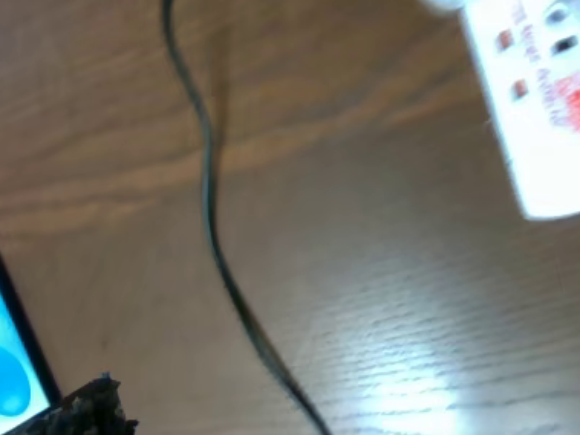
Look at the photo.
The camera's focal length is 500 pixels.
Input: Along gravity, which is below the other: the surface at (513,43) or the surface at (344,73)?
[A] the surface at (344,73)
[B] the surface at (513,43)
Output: A
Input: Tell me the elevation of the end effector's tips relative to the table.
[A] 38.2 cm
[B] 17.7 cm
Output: B
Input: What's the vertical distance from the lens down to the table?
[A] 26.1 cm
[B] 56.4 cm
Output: A
